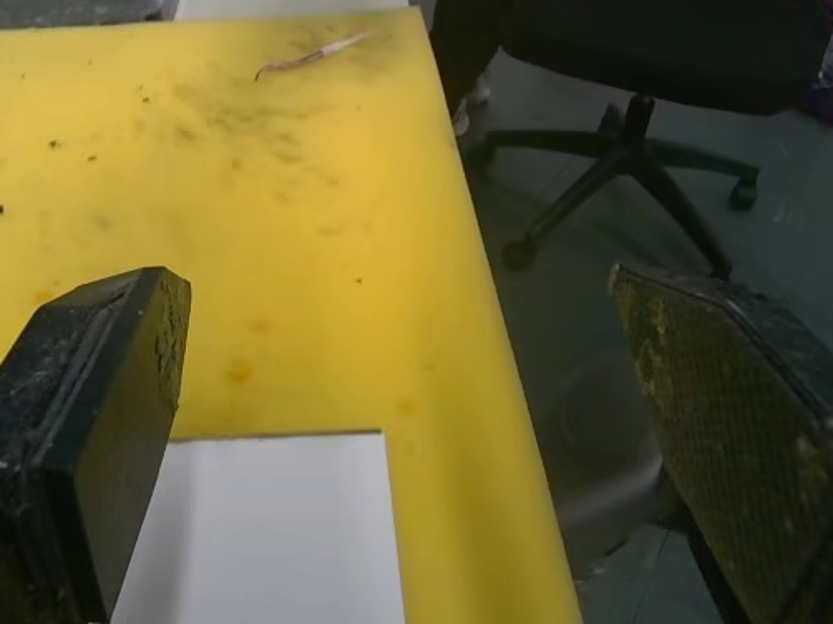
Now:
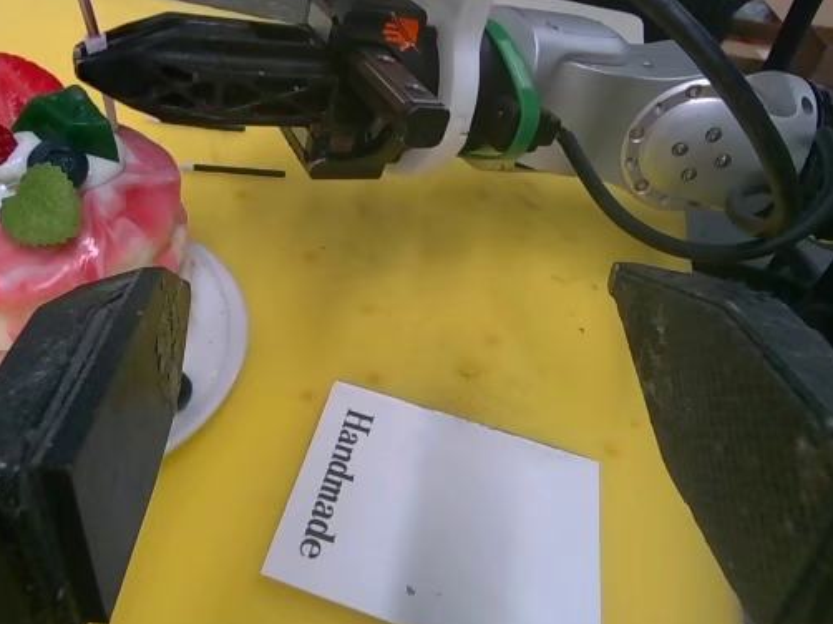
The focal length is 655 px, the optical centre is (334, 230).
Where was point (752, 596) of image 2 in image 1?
on the gripper
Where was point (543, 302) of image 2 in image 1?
[314, 264]
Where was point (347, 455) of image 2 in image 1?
hidden
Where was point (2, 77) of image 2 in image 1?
out of view
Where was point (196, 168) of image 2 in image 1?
out of view
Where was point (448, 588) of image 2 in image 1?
out of view
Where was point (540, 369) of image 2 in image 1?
[318, 342]
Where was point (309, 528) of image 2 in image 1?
out of view
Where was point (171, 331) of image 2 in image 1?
on the gripper
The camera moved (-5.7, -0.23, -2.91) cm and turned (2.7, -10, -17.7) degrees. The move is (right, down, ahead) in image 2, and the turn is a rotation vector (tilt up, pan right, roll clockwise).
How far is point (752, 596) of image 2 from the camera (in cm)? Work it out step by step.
In image 1: it moves with the camera, so can't triangulate
Depth by eye ≈ 6.8 cm
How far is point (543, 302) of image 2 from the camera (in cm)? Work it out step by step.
In image 1: (314, 264)
Lens distortion: small
Corrected for the turn = (314, 264) rotated by (-2.7, 10, 17.7) degrees = (413, 305)
Shift in x = 413 - 543 = -130 px
Pixels from centre = 413 - 334 = 79 px
Depth = (focal length * move right - pixels from centre * move ahead) / shift = (655 * (-5.7) - 79 * (-2.91)) / (-130) = (-3733.5 - (-229.89)) / (-130) = -3503.61 / (-130) = 27.0 cm
